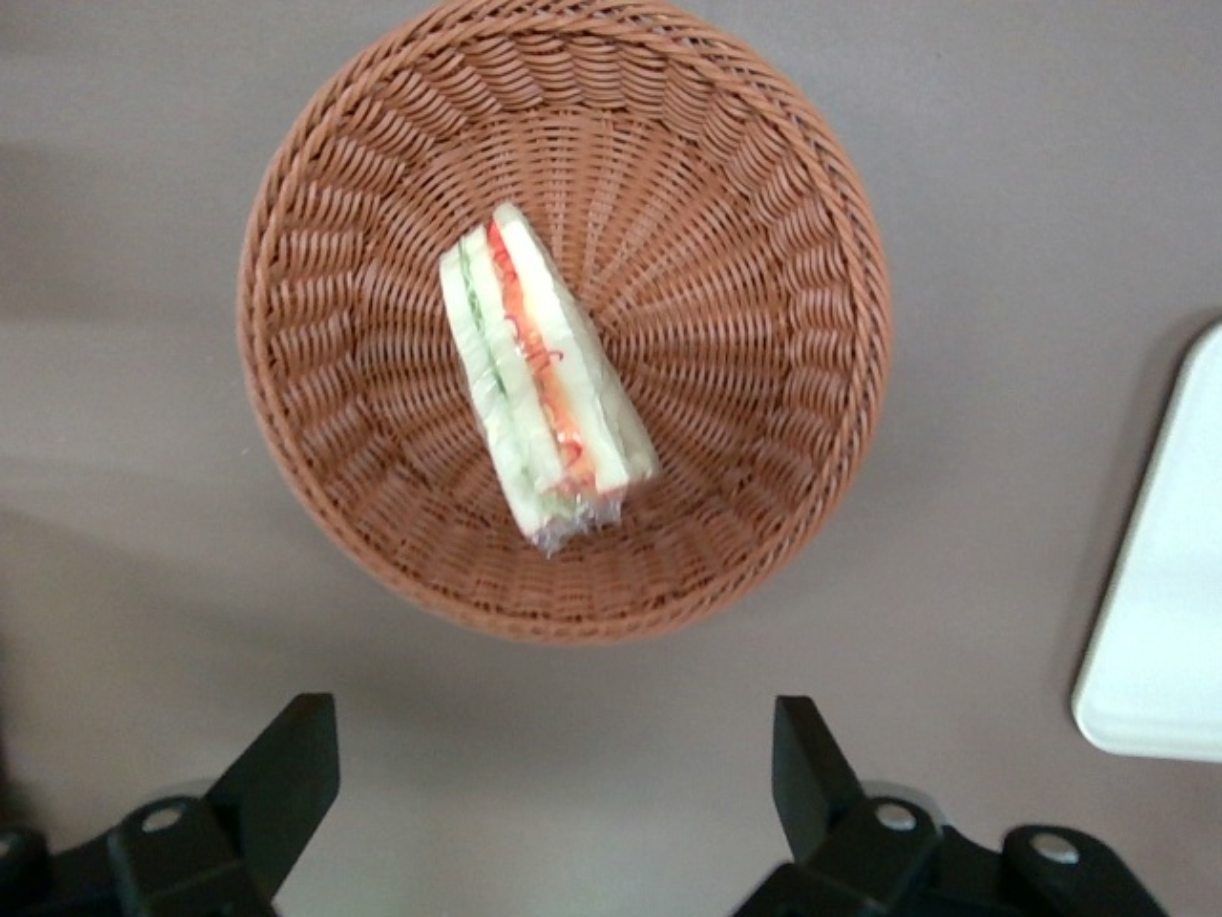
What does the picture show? A plastic-wrapped sandwich lies in a round brown woven basket on a grey surface, with part of a white object at the right and black gripper fingers at the bottom.
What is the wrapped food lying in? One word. Basket
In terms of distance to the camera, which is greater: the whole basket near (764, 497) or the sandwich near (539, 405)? the whole basket
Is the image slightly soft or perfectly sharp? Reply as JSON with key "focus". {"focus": "slightly soft"}
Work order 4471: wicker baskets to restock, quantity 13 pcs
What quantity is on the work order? 13 pcs
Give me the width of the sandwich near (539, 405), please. 5.8 centimeters
